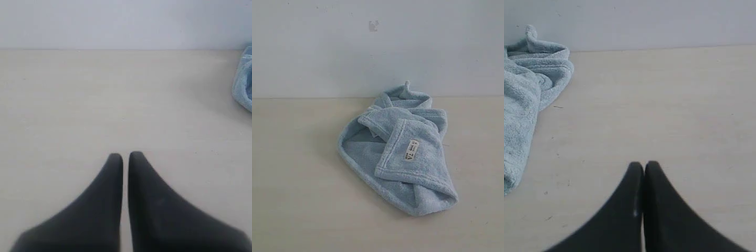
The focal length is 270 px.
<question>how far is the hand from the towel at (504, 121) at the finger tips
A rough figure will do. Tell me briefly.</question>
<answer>I'd put it at 33 centimeters.</answer>
